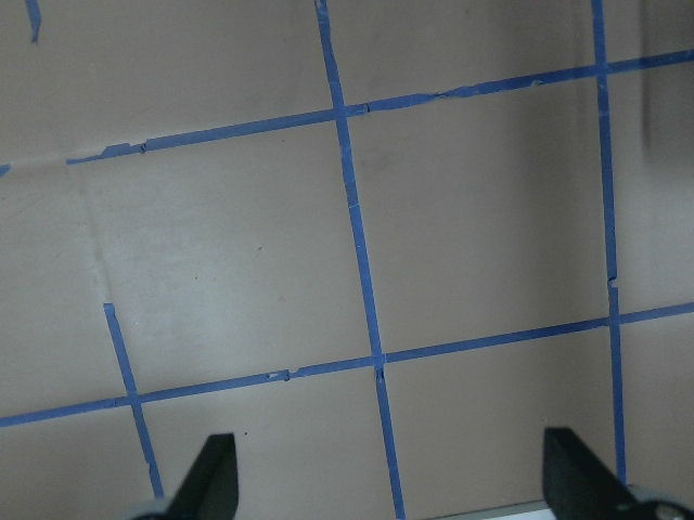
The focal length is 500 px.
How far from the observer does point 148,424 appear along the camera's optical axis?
0.510 meters

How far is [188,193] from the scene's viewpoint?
463 millimetres

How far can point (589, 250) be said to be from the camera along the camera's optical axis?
48.7cm

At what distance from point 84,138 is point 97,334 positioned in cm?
18.5

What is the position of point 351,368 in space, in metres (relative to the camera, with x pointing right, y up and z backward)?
(0.003, -0.109, -0.505)

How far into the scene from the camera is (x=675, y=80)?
1.495ft

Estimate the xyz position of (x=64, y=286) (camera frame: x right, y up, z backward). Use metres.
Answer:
(-0.270, -0.025, -0.478)

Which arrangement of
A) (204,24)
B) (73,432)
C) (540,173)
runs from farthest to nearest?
(73,432) > (540,173) > (204,24)

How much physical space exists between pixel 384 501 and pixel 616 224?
368mm

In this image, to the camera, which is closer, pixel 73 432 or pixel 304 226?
pixel 304 226

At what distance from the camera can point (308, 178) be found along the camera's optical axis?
464mm

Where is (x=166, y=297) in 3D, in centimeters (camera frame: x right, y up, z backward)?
(-17.5, -3.6, -48.3)

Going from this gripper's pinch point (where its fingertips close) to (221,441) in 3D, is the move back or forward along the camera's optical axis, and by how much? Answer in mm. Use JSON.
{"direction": "back", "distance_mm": 22}

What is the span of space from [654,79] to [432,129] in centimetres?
20.6

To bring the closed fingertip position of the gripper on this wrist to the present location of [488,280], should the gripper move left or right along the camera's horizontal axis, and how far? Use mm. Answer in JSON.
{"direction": "right", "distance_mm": 123}

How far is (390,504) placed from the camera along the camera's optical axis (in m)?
0.539

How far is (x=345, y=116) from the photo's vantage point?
0.454 m

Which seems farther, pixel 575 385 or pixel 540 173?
pixel 575 385

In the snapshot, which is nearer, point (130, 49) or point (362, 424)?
point (130, 49)

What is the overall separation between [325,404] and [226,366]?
4.22 inches

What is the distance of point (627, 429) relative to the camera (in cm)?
52.9

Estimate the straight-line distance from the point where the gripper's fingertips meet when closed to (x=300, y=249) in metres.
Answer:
0.330

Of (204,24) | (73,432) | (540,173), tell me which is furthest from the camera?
(73,432)

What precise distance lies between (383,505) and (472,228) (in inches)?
12.19

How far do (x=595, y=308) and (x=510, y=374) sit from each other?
0.107m

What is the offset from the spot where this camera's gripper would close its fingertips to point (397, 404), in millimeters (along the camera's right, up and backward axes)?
(37, -90, -354)

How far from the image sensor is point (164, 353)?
0.495 m
